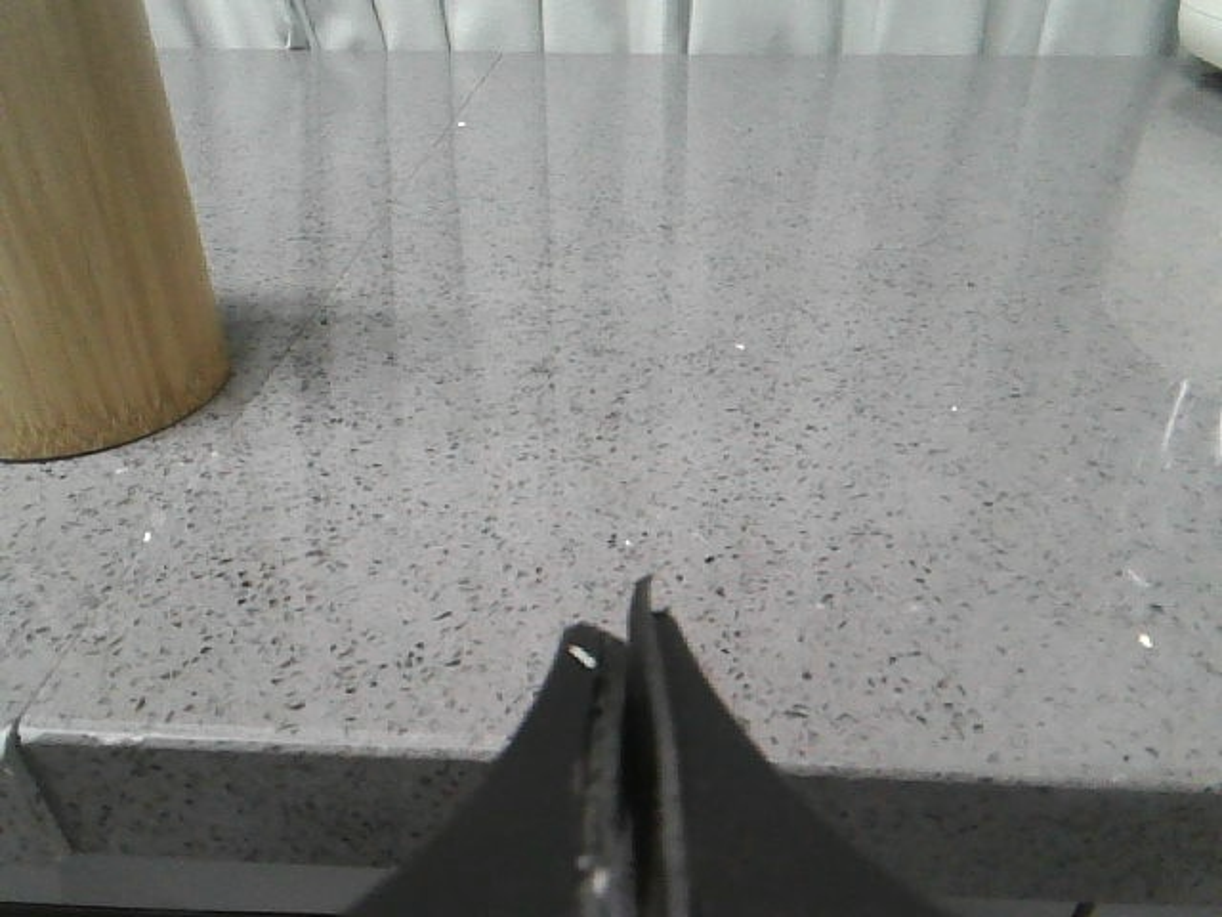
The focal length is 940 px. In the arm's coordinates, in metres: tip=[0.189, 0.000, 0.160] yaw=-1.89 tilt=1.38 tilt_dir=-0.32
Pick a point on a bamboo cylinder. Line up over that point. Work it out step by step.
Bamboo cylinder: pixel (111, 342)
Spot straight below the gripper: below the image
Error right in the image: about -0.132 m
Error up in the image: about 0.141 m
Image right, in the arm's axes = (cos(yaw), sin(yaw)) = (cos(-1.89), sin(-1.89)) = (-0.314, -0.949)
Image up, in the arm's axes = (-sin(yaw), cos(yaw)) = (0.949, -0.314)
Move = error right * image right + error up * image up = -0.132 * (-0.314, -0.949) + 0.141 * (0.949, -0.314) = (0.175, 0.081) m
Target = tip + move = (0.189, 0.000) + (0.175, 0.081) = (0.364, 0.081) m
Distance to move = sqrt(0.175^2 + 0.081^2) = 0.193 m
Lined up to begin with (within 0.02 m)? 0.193 >= 0.02, so no
